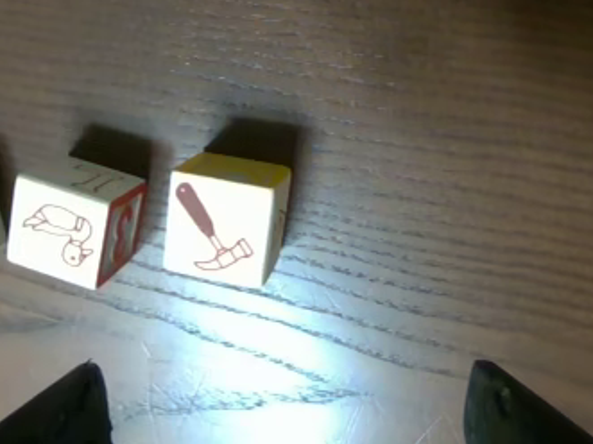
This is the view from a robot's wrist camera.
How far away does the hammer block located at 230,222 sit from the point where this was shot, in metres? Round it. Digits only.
0.16
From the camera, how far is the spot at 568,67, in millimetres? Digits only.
164
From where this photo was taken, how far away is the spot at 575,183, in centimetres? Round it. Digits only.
17
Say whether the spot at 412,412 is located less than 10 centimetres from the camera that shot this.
no
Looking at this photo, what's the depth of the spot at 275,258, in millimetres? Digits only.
181
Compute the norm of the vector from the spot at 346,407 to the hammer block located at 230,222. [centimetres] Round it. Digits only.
9
